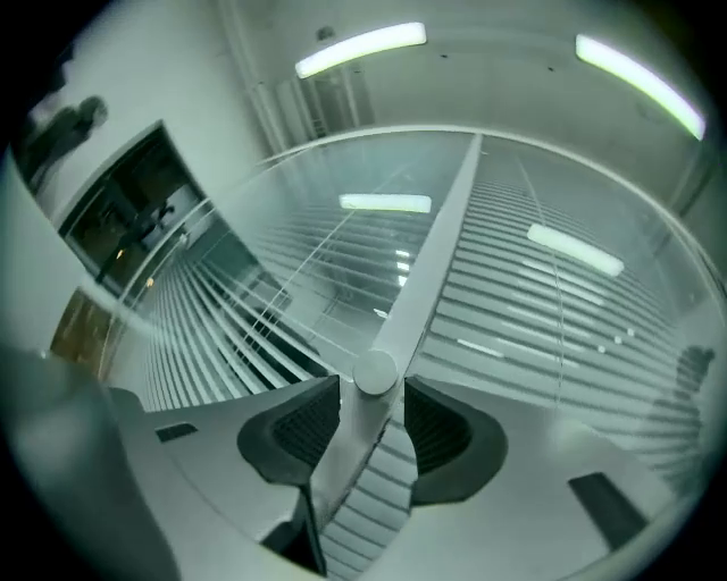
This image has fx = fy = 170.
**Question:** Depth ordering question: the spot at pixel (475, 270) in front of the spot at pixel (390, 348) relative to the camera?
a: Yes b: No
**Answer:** b: No

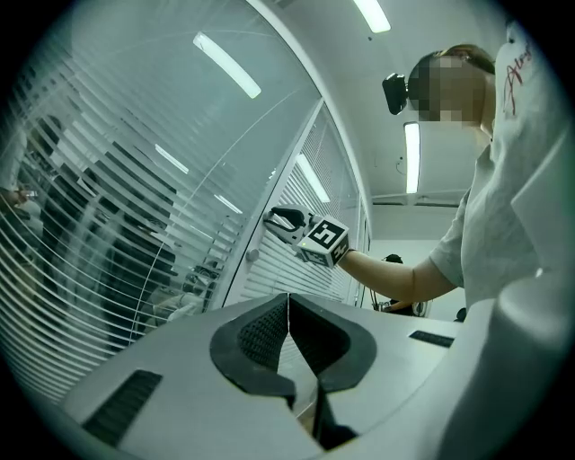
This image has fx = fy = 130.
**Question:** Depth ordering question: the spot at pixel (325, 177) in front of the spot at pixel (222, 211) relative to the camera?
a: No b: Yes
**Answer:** a: No

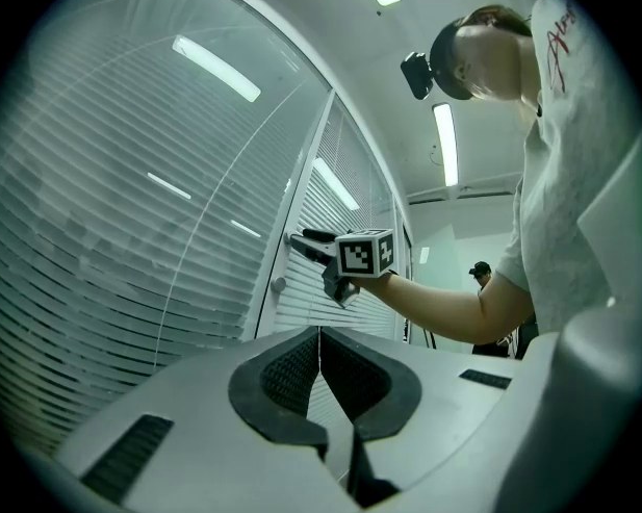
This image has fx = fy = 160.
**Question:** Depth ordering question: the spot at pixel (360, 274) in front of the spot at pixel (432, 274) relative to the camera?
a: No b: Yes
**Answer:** b: Yes

